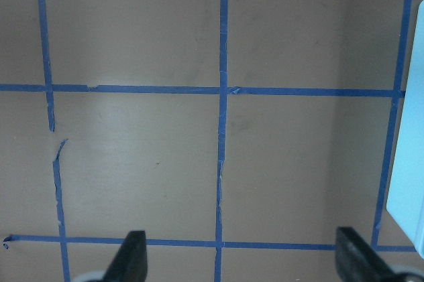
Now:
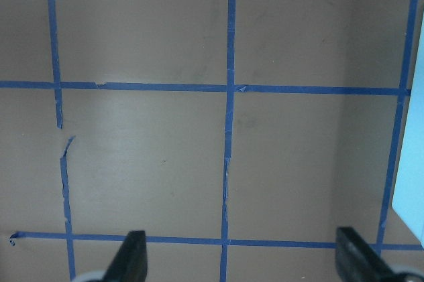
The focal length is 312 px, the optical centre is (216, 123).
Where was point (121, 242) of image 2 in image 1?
[116, 244]
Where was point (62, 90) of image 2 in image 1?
[54, 93]
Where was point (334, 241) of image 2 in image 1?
[331, 242]
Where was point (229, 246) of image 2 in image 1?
[223, 249]
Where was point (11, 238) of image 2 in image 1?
[4, 242]
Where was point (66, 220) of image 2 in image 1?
[59, 223]
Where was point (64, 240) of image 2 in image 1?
[58, 243]
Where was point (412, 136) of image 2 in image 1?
[407, 138]
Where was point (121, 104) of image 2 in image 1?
[113, 106]
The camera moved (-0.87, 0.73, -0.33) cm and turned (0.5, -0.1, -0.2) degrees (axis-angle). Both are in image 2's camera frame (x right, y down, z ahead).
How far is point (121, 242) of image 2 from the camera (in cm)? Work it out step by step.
Same point in image 1: (116, 244)
Lens distortion: small
Without the rotation = (116, 244) rotated by (-0.5, 0.1, 0.2) degrees = (116, 247)
Shift in x = 116 − 121 = -5 px, too small to triangulate
Estimated depth ≈ 49.3 cm
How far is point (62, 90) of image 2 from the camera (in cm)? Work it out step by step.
Same point in image 1: (54, 93)
Lens distortion: small
Without the rotation = (54, 93) rotated by (-0.5, 0.1, 0.2) degrees = (55, 95)
Shift in x = 55 − 62 = -7 px, too small to triangulate
Estimated depth ≈ 44.7 cm
